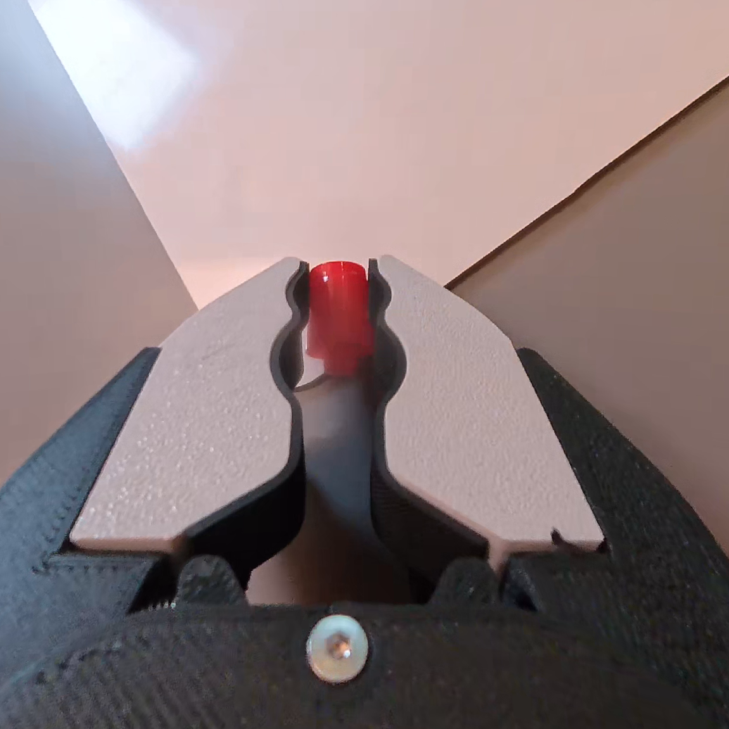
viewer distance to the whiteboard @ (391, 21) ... 0.159 m
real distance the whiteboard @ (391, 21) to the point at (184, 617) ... 0.179 m
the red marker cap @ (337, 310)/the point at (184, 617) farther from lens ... the red marker cap @ (337, 310)
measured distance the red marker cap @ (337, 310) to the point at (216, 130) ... 0.092 m
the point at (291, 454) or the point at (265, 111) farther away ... the point at (265, 111)
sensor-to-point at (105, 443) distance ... 0.076 m
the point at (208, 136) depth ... 0.169 m
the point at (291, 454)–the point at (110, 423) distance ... 0.029 m
